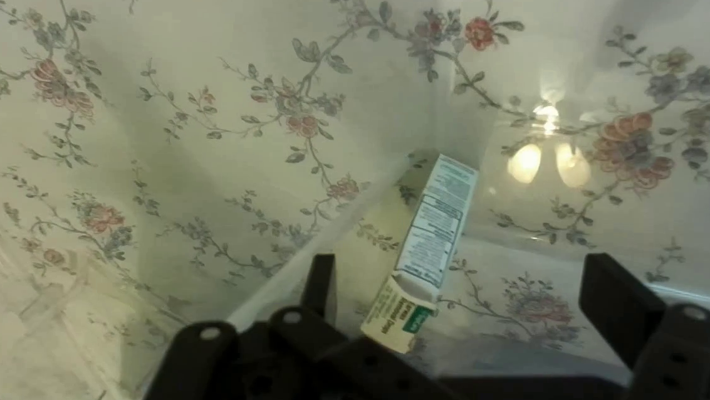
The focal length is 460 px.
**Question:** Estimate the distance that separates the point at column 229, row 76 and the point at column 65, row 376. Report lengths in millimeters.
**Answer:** ~520 mm

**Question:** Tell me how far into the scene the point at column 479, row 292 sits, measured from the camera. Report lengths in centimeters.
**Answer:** ~28.8 cm

